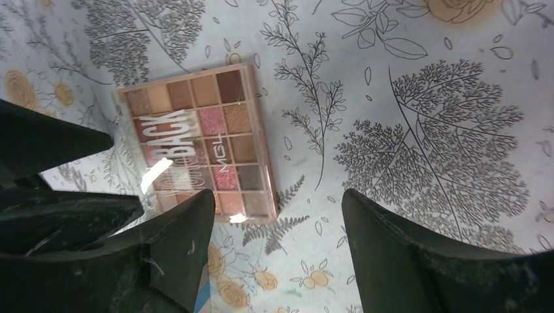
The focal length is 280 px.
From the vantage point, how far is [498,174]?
13.9 centimetres

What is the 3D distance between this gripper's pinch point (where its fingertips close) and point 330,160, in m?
0.04

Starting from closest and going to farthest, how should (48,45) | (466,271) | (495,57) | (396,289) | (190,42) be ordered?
(466,271), (396,289), (495,57), (190,42), (48,45)

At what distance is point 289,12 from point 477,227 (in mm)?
152

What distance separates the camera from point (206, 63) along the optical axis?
0.573 feet

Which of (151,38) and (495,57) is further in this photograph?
(151,38)

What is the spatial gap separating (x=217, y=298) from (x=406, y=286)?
0.21 metres

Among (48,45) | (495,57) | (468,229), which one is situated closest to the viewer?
(495,57)

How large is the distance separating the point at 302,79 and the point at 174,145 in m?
0.10

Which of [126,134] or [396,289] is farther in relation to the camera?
[126,134]

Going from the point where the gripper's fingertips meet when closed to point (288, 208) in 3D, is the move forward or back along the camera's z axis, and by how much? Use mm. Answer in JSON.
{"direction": "forward", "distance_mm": 39}

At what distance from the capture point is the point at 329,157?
0.547 ft

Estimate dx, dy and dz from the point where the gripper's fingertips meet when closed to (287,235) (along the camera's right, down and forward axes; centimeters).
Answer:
(0.6, 3.5, 4.7)

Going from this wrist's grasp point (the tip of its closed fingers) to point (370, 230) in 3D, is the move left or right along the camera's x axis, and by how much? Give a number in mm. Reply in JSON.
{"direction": "right", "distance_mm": 33}

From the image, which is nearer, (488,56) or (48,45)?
(488,56)

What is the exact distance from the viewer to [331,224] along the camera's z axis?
0.18m

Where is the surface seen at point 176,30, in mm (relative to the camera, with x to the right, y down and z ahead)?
(-64, -80, 174)

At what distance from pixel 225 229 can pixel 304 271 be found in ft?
0.22

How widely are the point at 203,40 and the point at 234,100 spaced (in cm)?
4.1

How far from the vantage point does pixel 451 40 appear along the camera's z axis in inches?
5.02

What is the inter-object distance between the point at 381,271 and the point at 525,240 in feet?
0.36

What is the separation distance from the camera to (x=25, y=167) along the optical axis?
0.20 m

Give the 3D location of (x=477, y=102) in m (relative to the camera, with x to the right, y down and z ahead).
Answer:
(0.094, -0.027, 0.132)

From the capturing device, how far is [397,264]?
7.8 centimetres

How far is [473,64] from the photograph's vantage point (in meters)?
0.13

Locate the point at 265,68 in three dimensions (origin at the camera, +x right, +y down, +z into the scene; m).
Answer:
(-0.008, -0.053, 0.163)

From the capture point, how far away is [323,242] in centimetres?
18.8
